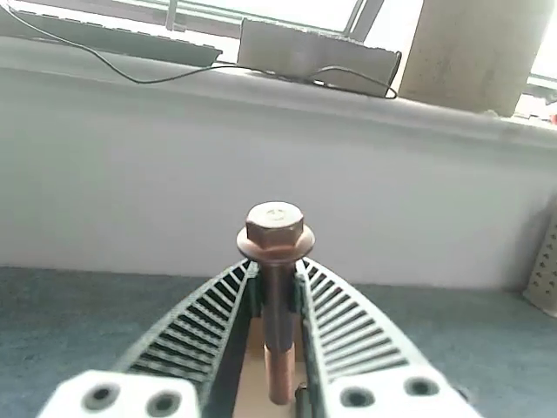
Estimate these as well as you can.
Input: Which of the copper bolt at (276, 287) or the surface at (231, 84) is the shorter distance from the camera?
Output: The copper bolt at (276, 287)
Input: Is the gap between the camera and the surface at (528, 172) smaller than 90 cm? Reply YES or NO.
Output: YES
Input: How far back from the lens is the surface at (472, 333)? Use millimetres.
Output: 533 mm
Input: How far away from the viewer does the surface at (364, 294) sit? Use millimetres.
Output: 577 mm
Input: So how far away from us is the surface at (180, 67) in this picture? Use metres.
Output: 0.417 m
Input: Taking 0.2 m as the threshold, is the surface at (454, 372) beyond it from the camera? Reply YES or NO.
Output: YES
